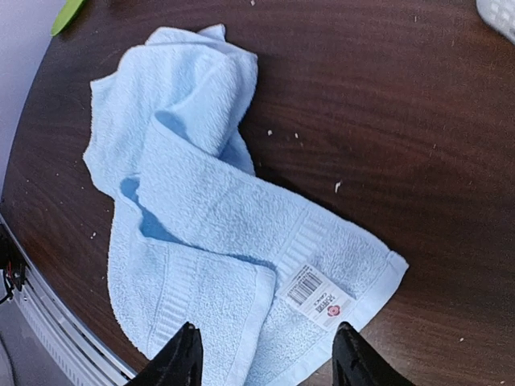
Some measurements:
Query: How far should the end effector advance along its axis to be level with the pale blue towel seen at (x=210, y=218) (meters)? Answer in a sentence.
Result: Along the tool axis, the pale blue towel seen at (x=210, y=218) sits beyond the tool tip by 0.096 m.
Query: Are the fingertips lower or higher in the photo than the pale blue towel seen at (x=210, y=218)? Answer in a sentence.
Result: In the photo, the fingertips appear lower than the pale blue towel seen at (x=210, y=218).
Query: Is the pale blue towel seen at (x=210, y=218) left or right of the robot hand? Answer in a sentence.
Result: With respect to the fingers, the pale blue towel seen at (x=210, y=218) is located on the left.
